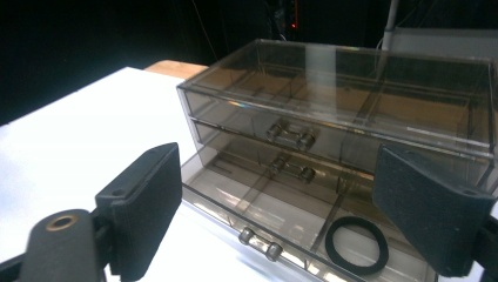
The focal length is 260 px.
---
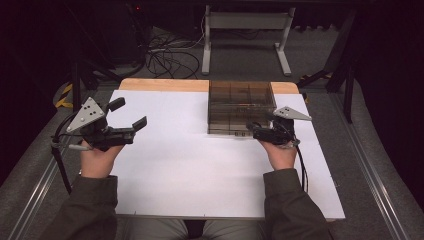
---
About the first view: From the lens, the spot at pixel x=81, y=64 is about 37.5 in away.
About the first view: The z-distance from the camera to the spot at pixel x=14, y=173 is 13.0 in.
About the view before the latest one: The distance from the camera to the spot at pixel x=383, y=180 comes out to 3.5 in.
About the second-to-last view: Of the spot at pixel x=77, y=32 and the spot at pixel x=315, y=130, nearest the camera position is the spot at pixel x=315, y=130.
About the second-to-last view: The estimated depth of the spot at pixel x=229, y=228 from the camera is 9.0 in.
